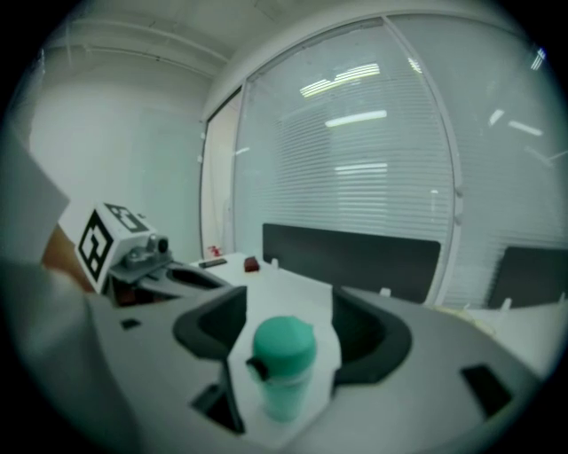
I'd like the distance from the camera to the green lid @ 284,341. Answer in mm. Digits only.
88
Which is at less depth: the spot at pixel 319,286 or the spot at pixel 240,155?
spot at pixel 319,286
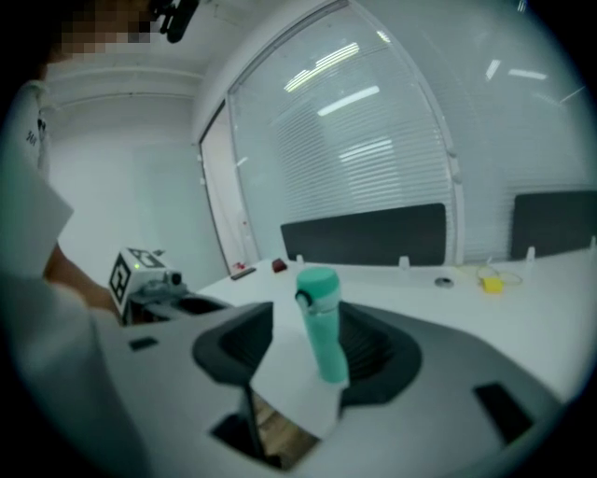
I'd like the distance from the camera to the cup @ 322,322. Answer in mm. Digits only.
165
Which is at less depth: the spot at pixel 209,274 or the spot at pixel 253,297?
spot at pixel 253,297
